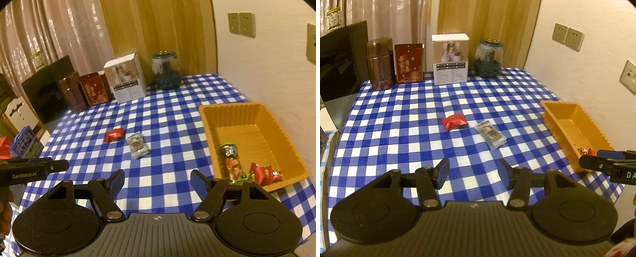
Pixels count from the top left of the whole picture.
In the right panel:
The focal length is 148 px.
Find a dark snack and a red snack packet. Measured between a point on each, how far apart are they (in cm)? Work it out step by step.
Dark snack: pixel (491, 135), depth ≈ 36.7 cm
Red snack packet: pixel (454, 123), depth ≈ 39.1 cm
Gap across the image ≈ 9.9 cm
Depth gap = 39.1 - 36.7 = 2.4 cm
Straight-line distance = √(gap across the image² + depth gap²) = √(9.9² + 2.4²) = 10.2 cm
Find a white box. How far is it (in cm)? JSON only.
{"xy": [450, 59], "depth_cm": 49.8}
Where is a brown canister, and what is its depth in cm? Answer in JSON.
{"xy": [379, 63], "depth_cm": 41.8}
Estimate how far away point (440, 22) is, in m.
0.493
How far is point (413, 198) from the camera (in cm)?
24.5
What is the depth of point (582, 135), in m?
0.438
